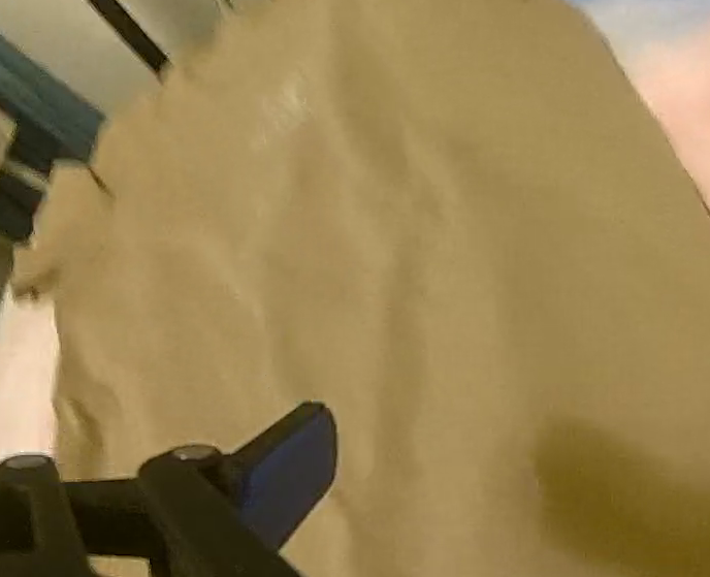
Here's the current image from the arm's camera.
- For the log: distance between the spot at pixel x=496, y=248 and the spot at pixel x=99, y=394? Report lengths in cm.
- Approx. 31.9 cm
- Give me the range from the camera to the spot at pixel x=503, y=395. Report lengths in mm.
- Approx. 260 mm
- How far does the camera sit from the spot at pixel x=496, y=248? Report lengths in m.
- Approx. 0.292 m
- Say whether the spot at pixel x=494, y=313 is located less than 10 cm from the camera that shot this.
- No
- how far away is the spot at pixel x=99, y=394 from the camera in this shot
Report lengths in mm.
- Approx. 496 mm
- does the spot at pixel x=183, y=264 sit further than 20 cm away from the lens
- Yes
